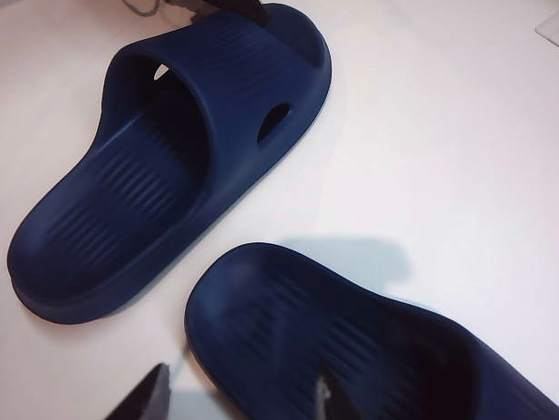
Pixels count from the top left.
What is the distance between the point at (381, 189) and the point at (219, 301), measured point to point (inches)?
Roughly 5.1 in
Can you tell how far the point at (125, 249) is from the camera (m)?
Roughly 0.260 m
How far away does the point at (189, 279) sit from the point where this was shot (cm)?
Roughly 27.1 cm
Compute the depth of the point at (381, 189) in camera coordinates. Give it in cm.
Roughly 27.9 cm
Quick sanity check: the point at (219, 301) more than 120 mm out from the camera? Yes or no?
Yes
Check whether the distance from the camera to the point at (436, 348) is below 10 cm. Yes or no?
No
